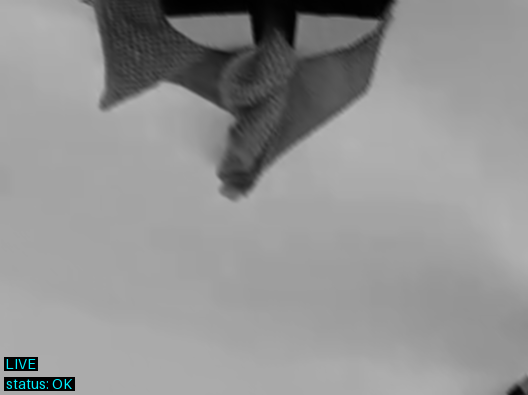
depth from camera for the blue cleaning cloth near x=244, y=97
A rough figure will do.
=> 10 centimeters
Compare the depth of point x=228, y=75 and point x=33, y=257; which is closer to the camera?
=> point x=228, y=75
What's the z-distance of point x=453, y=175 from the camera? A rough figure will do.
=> 19 centimeters
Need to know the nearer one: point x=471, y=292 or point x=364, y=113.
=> point x=364, y=113
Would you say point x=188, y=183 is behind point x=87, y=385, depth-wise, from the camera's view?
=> no
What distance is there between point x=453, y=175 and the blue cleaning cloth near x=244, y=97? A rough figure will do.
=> 14 centimeters
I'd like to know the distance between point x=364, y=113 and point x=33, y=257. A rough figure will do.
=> 18 centimeters
